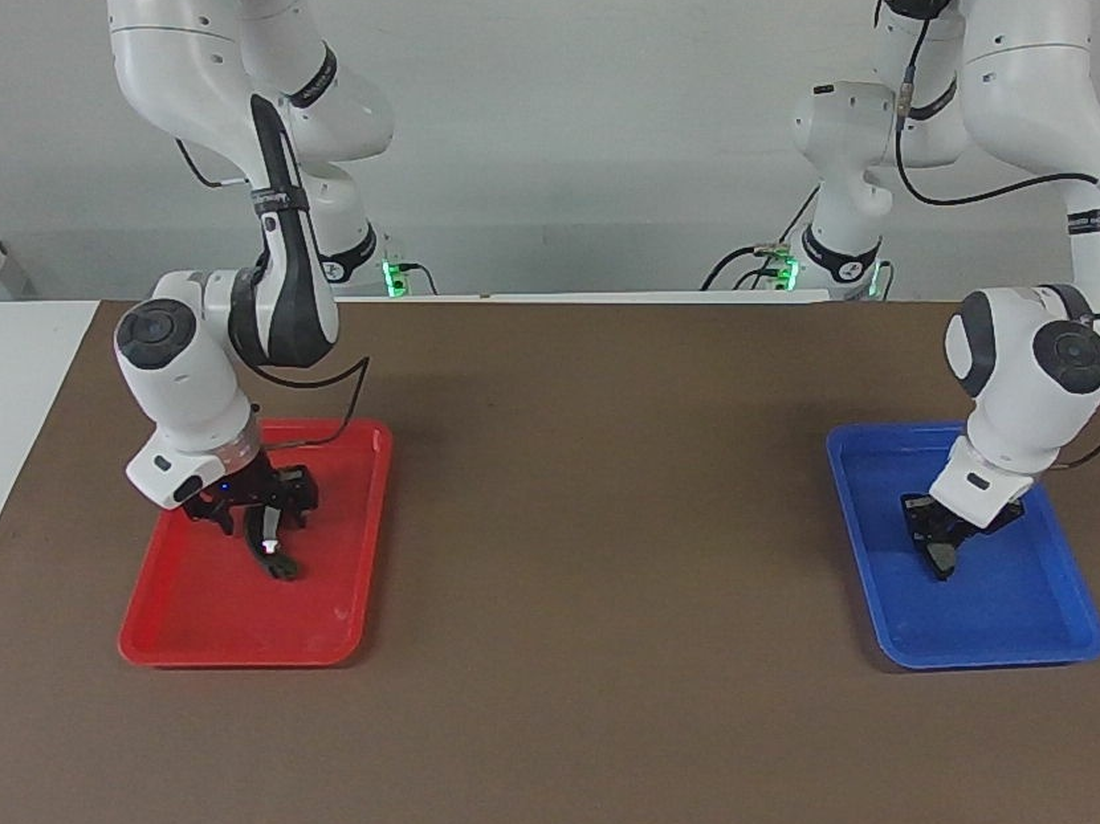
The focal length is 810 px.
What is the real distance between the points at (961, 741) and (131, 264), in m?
1.99
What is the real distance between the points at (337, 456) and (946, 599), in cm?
78.1
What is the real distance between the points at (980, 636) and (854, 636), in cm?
14.5
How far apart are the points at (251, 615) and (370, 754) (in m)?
0.22
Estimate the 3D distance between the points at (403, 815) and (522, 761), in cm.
12.9
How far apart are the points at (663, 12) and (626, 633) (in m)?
1.18
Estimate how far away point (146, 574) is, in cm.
93.9
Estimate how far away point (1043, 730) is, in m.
0.88
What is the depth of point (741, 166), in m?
1.78
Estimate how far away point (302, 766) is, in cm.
84.1
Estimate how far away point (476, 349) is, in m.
1.19
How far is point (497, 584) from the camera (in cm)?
96.7
